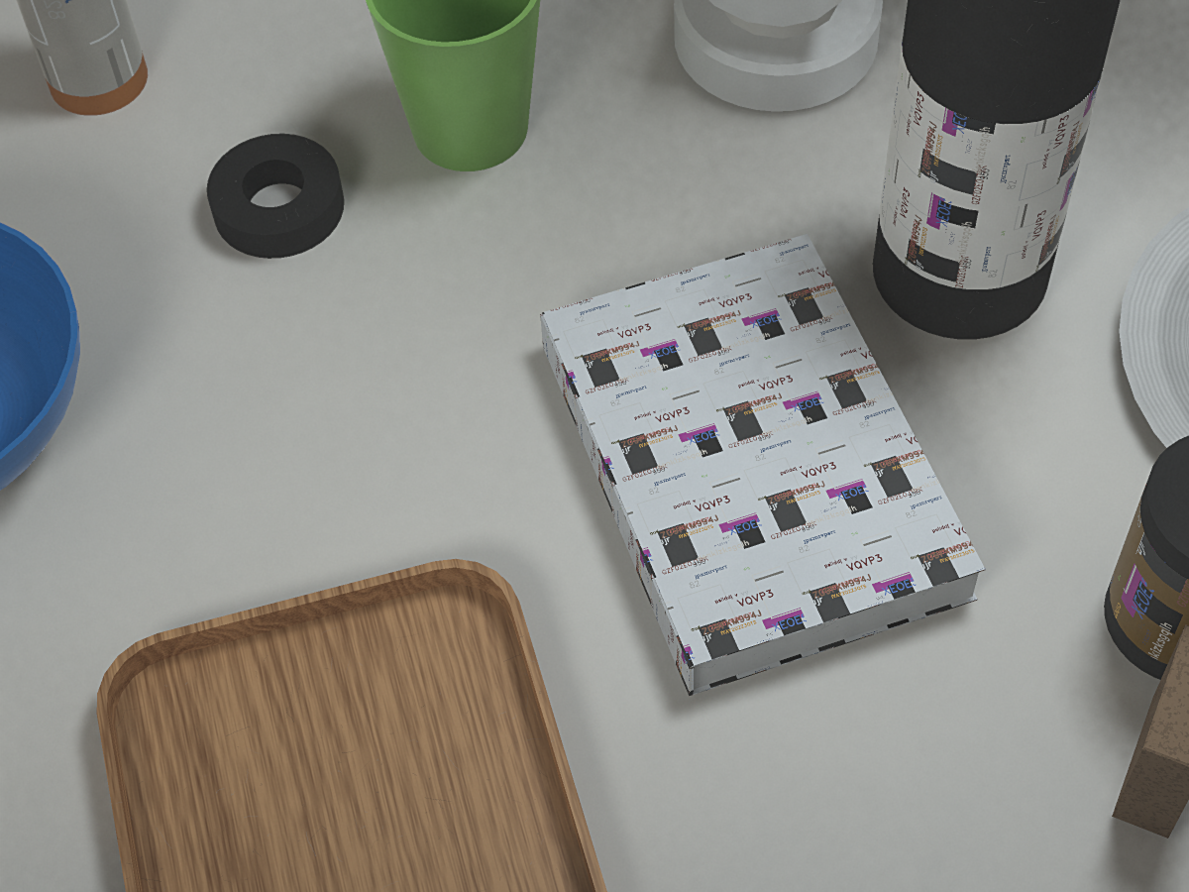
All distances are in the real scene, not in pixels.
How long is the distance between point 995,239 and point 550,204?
242mm

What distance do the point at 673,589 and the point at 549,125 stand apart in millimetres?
308

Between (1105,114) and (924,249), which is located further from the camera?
(1105,114)

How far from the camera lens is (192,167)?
1.071 metres

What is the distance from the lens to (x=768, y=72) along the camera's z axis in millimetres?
1053

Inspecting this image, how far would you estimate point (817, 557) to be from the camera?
0.896 meters

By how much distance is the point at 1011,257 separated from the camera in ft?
3.091

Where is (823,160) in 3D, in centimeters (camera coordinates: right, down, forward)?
(12.0, -15.0, 106.0)

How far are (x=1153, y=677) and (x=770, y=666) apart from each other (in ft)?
0.552

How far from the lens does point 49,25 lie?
1.038 meters

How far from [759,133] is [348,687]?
380 mm

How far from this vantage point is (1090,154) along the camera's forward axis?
1057 mm

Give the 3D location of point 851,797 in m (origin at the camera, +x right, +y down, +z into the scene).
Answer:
(0.110, 0.150, 0.863)

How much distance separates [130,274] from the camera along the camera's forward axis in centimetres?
103.3

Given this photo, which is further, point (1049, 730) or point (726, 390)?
point (726, 390)

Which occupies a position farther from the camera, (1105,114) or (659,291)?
(1105,114)

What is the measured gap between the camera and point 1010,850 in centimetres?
84.7

